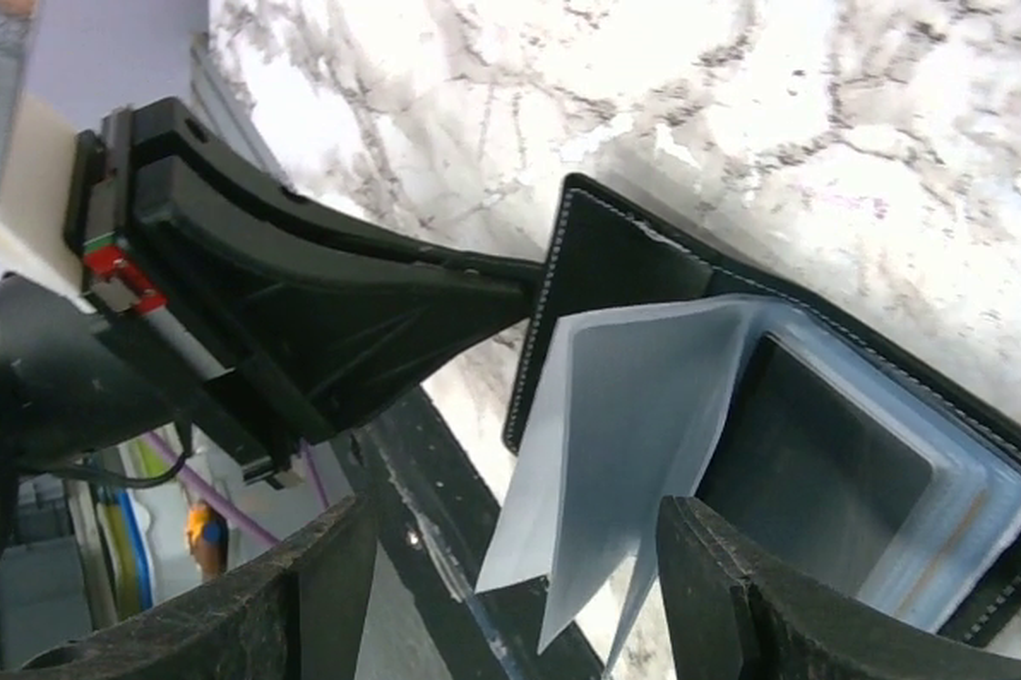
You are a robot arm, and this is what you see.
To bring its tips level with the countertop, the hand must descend 8.4 centimeters.
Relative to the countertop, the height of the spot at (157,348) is 13.2 centimeters.
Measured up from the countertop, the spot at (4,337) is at 16.3 centimeters.
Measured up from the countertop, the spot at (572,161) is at 0.0 centimeters.
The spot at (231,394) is 11.2 centimeters above the countertop.
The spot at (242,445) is 11.0 centimeters above the countertop.
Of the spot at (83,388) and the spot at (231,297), the spot at (83,388) is higher.
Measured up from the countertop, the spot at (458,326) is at 4.0 centimeters.
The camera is 16.0 centimeters above the countertop.
